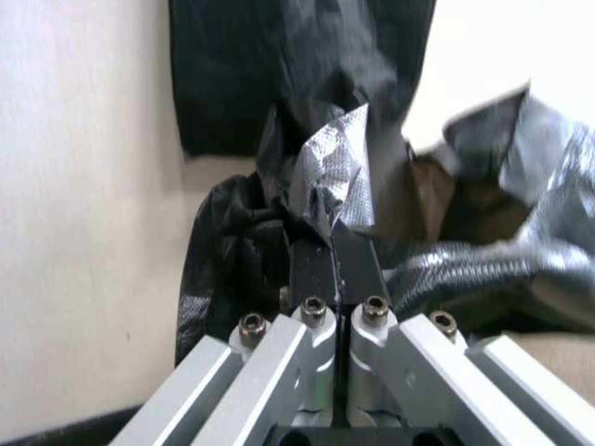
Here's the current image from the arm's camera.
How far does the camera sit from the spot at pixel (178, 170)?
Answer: 355 mm
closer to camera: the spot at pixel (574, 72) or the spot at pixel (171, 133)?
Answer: the spot at pixel (171, 133)
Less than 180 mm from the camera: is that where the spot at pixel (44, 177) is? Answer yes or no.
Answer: no
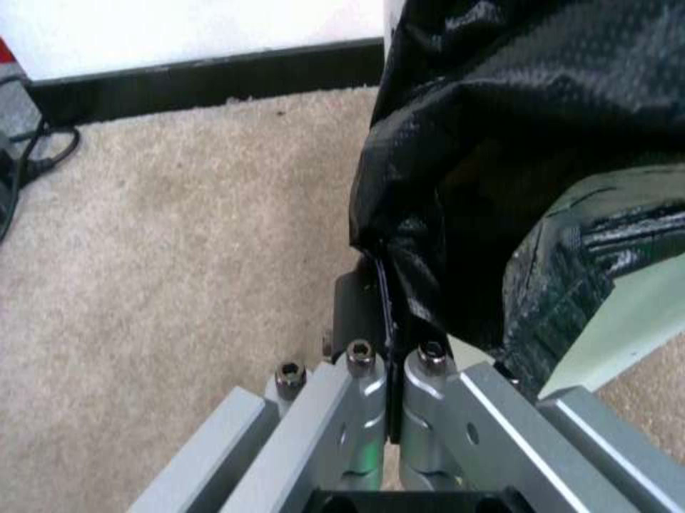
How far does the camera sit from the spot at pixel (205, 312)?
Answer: 341 mm
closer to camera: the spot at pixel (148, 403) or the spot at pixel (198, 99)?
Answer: the spot at pixel (148, 403)
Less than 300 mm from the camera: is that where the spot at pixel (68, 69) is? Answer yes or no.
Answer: no
